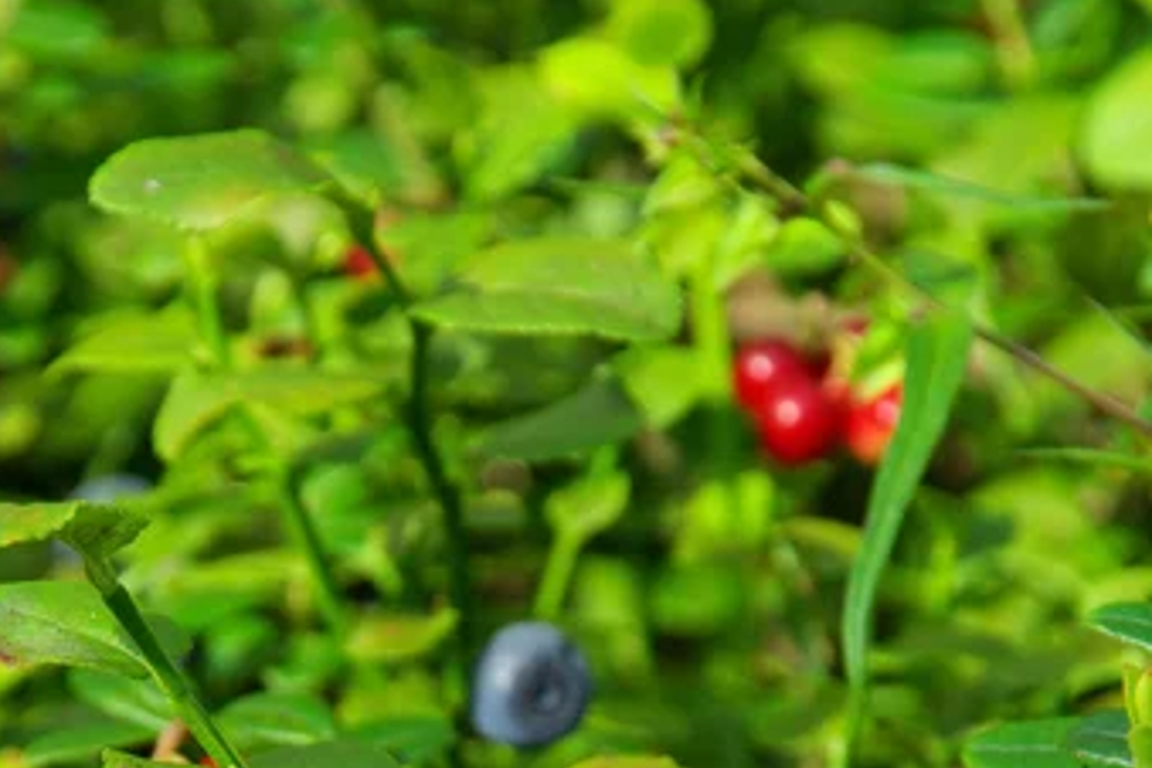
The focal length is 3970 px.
**Question:** Compute the depth of the point at (x=514, y=694) in camera coordinates. In cm, please.
**Answer:** Around 29.5 centimeters.

**Question:** Okay, the point at (x=355, y=327) versus the point at (x=259, y=171): which one's closer to the camera?
**Answer:** The point at (x=259, y=171).

**Question:** I want to know how far the green leaf located at (x=902, y=474) is from the camera. In cm, please.
**Answer:** Around 27.2 centimeters.

**Question:** Find the distance between the point at (x=484, y=654) and the camera. In cm, please.
**Answer:** Around 30.1 centimeters.

**Question:** How far is the green leaf located at (x=902, y=474) to the point at (x=514, y=694) in cm?
**Answer:** Around 3.7 centimeters.

**Question:** Please compute the straight-line distance between the point at (x=484, y=654) and the point at (x=355, y=327). In cm, please.
**Answer:** Around 5.4 centimeters.

